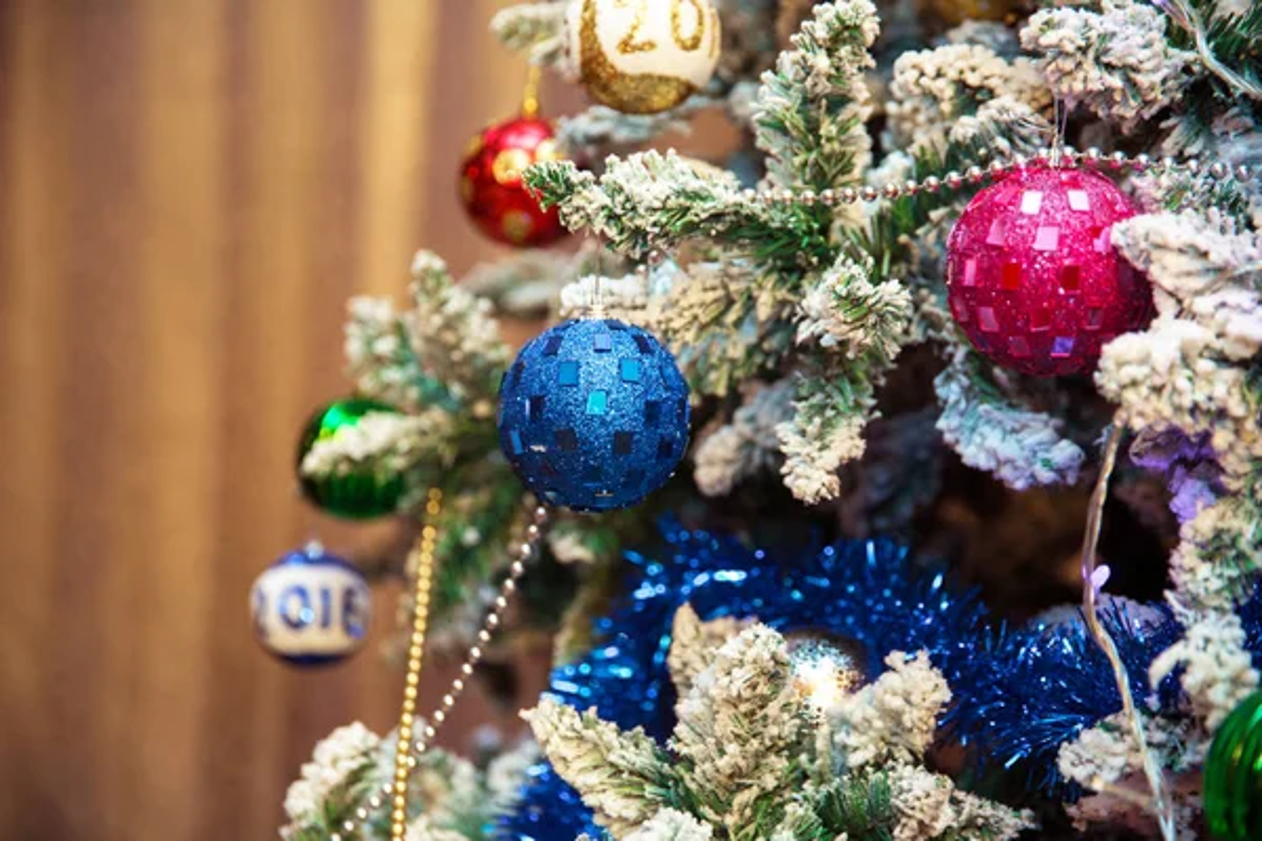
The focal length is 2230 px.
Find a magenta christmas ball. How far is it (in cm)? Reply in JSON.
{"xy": [1044, 272], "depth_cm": 83.4}
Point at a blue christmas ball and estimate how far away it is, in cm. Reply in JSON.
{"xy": [594, 415], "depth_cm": 85.9}
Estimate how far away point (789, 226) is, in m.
0.916
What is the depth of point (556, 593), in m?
1.185
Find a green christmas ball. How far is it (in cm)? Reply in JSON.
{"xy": [352, 482], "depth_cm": 112.5}
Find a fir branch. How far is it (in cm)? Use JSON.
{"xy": [678, 211], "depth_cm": 87.6}
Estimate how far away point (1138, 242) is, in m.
0.816
